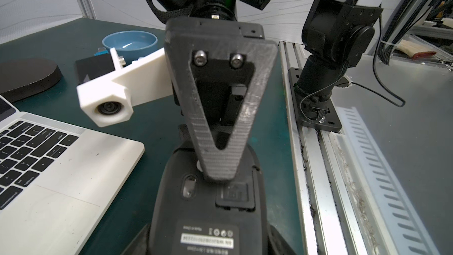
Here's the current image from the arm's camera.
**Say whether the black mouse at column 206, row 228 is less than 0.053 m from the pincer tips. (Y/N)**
Y.

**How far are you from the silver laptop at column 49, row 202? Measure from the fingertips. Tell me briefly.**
About 0.177 m.

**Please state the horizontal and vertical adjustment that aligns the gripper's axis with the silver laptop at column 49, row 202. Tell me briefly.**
It's 0.161 m left and 0.041 m down.

